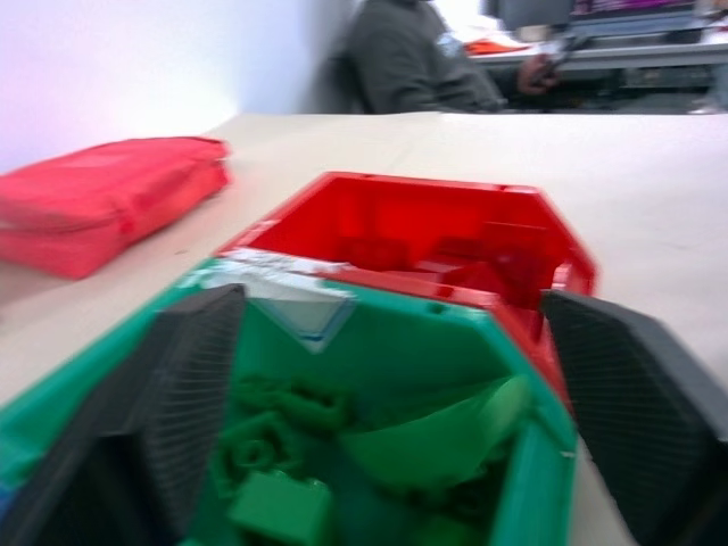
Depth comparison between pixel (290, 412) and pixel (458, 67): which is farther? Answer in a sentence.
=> Ranking pixel (290, 412) and pixel (458, 67) by depth, the farther comes out as pixel (458, 67).
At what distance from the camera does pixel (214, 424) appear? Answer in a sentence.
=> Seen from the camera, pixel (214, 424) lies at a depth of 3.2 inches.
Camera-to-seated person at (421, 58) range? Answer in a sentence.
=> The seated person at (421, 58) sits 36.0 inches from the camera.
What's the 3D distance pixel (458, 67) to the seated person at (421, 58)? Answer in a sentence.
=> Pixel (458, 67) and the seated person at (421, 58) sit about 3.4 inches from each other.
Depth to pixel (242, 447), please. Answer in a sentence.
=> The distance between the lens and pixel (242, 447) is 7.4 inches.
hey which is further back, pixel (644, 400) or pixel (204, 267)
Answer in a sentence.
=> Seen from the camera, of pixel (644, 400) and pixel (204, 267) the further one is pixel (204, 267).
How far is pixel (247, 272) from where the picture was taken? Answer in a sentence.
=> Pixel (247, 272) lies at roughly 8.2 inches from the camera.
